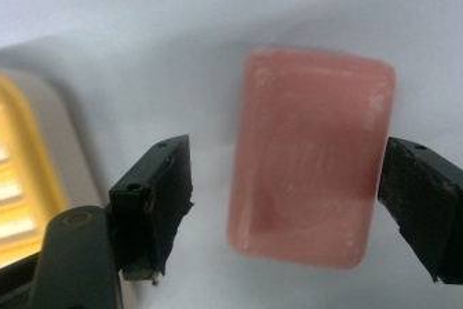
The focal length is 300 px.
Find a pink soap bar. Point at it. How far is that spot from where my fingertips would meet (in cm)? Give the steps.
Where the fingertips would meet: at (279, 160), depth ~ 11.2 cm
Pink soap bar: at (317, 105), depth ~ 10.0 cm
Ahead = object depth - fingertip depth = 10.0 - 11.2 = -1.2 cm
Right of the fingertips ~ 1.2 cm
Down from the fingertips ~ -1.9 cm
Straight-line distance = sqrt(ahead**2 + right**2 + down**2) = sqrt((-1.2)**2 + 1.2**2 + (-1.9)**2) = 2.5 cm
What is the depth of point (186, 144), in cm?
10.4
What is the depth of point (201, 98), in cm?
13.1
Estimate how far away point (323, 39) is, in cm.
12.5
